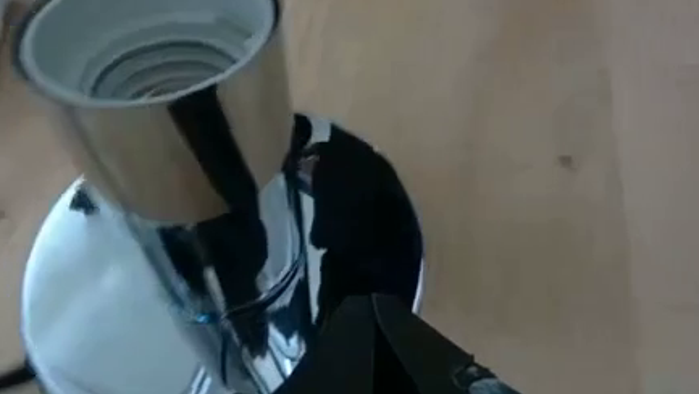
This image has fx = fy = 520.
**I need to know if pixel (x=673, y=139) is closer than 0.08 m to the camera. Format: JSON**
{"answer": false}

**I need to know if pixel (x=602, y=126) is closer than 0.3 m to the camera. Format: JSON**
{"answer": true}

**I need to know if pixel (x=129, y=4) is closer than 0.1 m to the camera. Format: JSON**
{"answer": true}

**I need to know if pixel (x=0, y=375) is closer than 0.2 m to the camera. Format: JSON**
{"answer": true}

